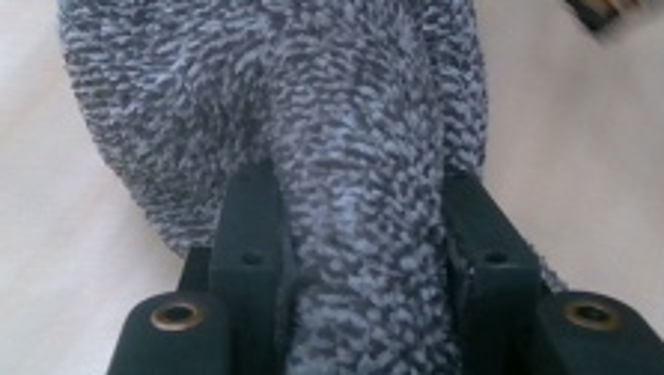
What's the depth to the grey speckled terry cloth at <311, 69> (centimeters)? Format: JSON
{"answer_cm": 8.3}
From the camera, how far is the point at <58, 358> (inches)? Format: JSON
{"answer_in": 5.5}
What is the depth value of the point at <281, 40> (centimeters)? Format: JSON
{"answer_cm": 8.5}
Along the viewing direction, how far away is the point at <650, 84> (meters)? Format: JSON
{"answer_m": 0.191}
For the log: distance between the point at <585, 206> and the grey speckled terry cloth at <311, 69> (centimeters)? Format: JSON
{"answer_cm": 11.3}
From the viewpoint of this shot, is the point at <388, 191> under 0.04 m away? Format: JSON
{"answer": false}
